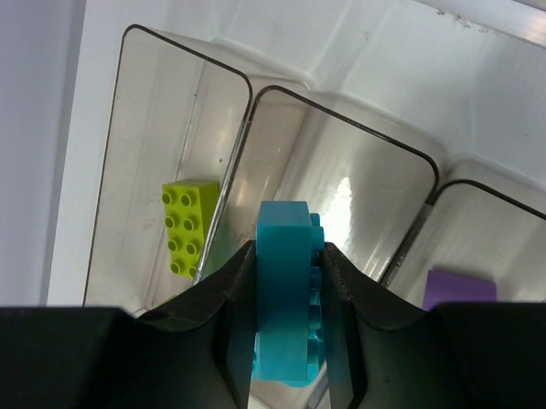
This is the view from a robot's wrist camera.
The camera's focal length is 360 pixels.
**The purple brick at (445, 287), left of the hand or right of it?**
right

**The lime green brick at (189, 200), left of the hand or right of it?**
left

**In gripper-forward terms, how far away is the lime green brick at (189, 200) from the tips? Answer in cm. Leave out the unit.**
6.6

